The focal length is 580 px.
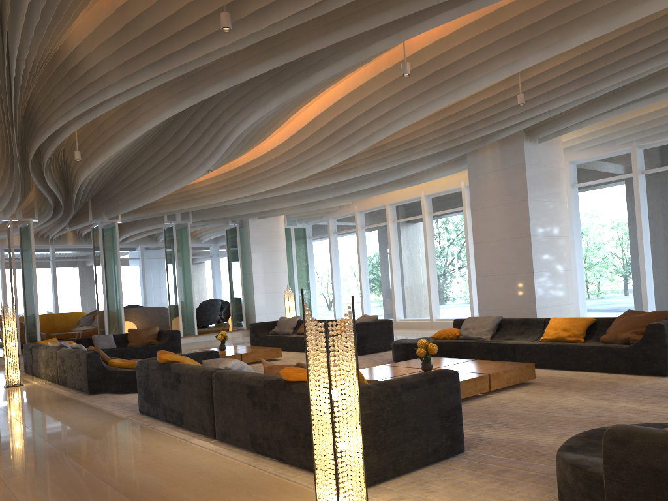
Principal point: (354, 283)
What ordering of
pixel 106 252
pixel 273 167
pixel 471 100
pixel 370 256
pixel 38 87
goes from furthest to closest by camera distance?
1. pixel 370 256
2. pixel 106 252
3. pixel 273 167
4. pixel 471 100
5. pixel 38 87

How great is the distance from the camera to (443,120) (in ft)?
31.2

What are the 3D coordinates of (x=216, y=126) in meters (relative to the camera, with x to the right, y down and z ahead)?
(-2.05, -2.34, 8.60)

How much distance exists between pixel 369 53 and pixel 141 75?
2394 millimetres

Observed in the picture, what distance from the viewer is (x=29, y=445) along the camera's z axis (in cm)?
512

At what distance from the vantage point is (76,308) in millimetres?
21315

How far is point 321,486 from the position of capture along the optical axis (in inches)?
108

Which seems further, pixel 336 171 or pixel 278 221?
pixel 278 221

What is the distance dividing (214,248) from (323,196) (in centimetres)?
1142

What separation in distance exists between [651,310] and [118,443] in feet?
32.0

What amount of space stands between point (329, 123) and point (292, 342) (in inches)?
174

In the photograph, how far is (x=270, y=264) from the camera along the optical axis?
17744mm

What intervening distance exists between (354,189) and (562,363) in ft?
25.9

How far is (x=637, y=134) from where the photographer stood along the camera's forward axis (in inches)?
423

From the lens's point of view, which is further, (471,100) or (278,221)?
(278,221)

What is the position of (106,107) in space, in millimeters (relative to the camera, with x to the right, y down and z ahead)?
(-2941, -2100, 6878)

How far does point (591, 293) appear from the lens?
1195 centimetres

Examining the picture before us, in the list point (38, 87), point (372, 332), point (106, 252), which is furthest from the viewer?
point (106, 252)

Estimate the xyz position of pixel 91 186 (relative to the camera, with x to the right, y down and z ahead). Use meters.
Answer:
(-5.83, -2.17, 12.85)

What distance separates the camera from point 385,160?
36.8ft

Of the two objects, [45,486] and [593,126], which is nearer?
[45,486]

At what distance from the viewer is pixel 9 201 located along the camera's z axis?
45.3 feet

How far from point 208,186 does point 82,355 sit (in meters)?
6.58
